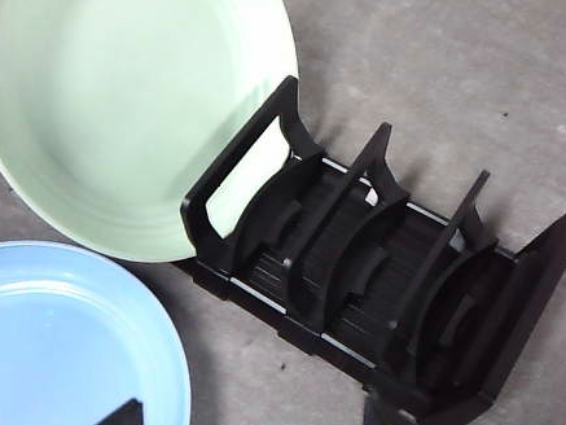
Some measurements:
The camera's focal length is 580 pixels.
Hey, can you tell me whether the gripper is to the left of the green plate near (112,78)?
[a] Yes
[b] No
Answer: [b] No
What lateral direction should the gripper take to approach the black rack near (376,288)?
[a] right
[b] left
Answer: [a] right
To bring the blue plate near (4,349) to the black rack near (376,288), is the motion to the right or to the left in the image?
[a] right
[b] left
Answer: [a] right
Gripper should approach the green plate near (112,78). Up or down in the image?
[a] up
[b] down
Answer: [a] up
